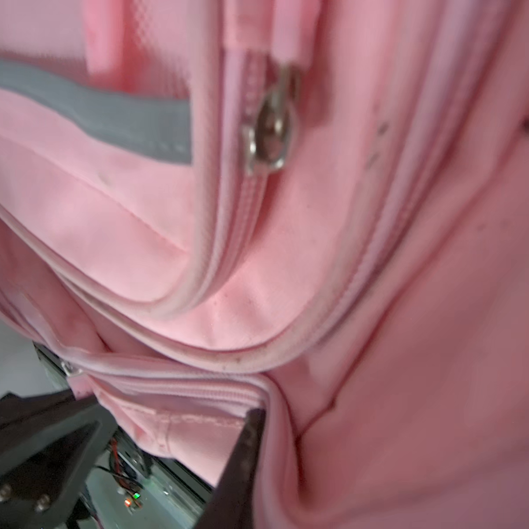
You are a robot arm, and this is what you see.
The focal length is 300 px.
[request] What's the fingertip-to-target distance if the target is the zipper slider?
[reply] 8.3 cm
[request] how far ahead of the gripper tips is the backpack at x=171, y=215 along its axis
[reply] 0.6 cm
[request] What is the lateral distance, with direction, from the gripper tips to the backpack?
[reply] left: 3.0 cm
